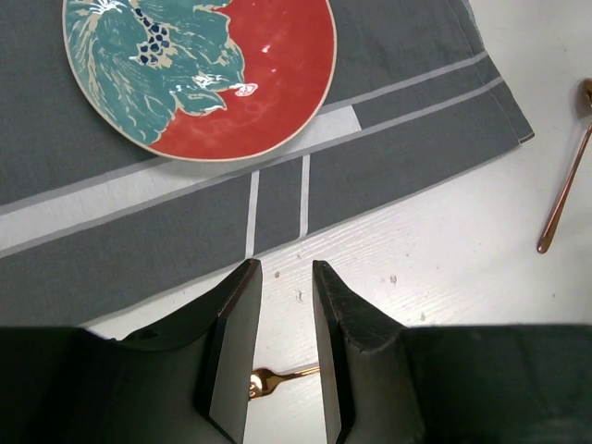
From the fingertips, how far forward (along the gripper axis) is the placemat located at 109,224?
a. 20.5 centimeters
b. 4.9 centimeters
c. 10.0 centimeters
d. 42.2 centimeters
c. 10.0 centimeters
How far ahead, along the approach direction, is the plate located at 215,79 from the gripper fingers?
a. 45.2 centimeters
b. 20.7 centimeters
b. 20.7 centimeters
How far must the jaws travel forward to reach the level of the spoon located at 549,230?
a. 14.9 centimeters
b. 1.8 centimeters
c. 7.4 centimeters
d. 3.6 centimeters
a. 14.9 centimeters
